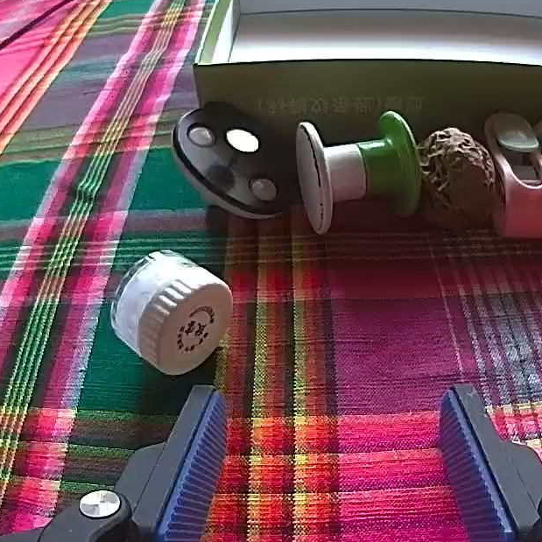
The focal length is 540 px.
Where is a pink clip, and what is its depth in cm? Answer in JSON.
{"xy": [523, 185], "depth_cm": 15.7}
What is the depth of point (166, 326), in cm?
11.9
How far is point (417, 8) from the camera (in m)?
0.299
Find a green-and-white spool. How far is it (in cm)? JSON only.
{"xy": [356, 171], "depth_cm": 15.8}
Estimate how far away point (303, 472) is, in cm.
11.8
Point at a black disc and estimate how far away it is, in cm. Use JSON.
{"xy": [226, 161], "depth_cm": 16.6}
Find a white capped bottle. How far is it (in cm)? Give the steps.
Pixel: (174, 311)
Opposite edges: (140, 357), (203, 268)
Size in the image = sqrt((203 - 140)^2 + (357 - 268)^2) = 109 px
Real size: about 2.6 cm
Depth = focal length * real size / size in the image = 540 * 2.6 / 109 = 12.9 cm
